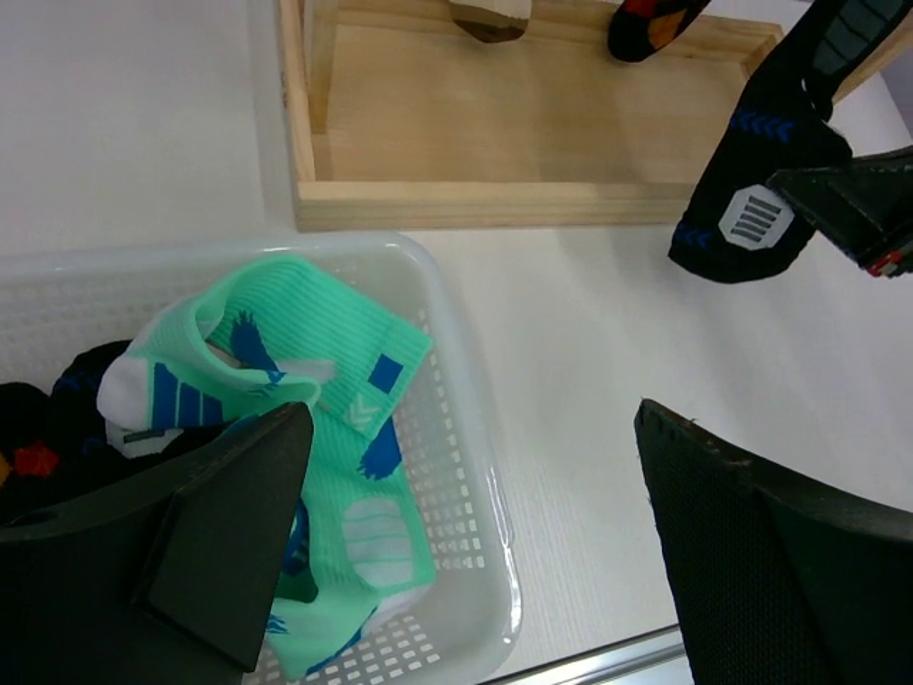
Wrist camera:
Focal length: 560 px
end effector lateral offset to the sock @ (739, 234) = 19.7 cm right
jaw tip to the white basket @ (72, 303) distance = 28.2 cm
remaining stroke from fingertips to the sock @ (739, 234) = 24.1 cm
